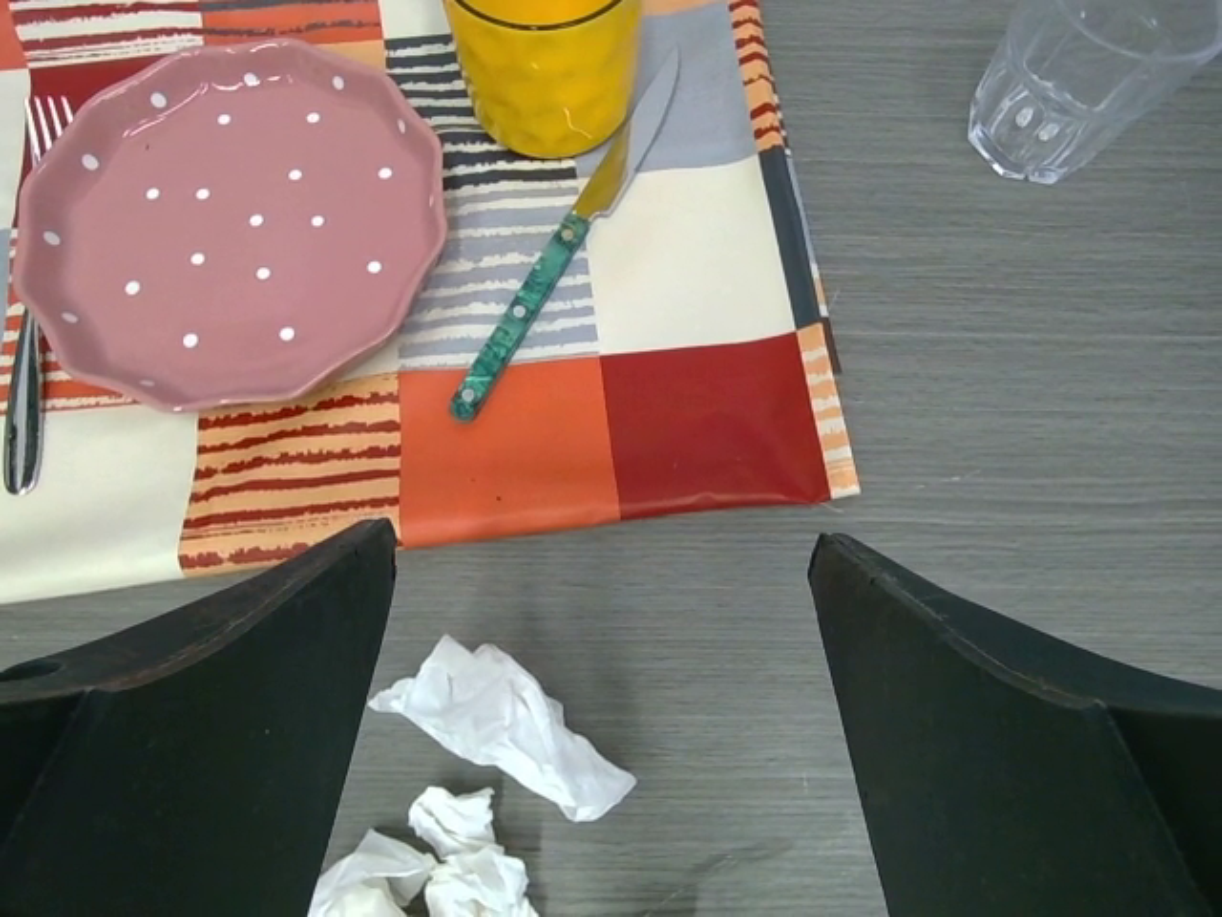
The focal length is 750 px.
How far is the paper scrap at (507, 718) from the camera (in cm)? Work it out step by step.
Real span ≈ 8.8 cm
Endpoints: (420, 670), (630, 787)
Span in the image = √((630 − 420)² + (787 − 670)²) = 240 px
Depth = focal length × real span ÷ span in the image = 750 × 8.8 ÷ 240 = 27.5 cm
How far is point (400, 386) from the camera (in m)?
0.335
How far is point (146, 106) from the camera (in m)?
0.363
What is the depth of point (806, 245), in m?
0.354
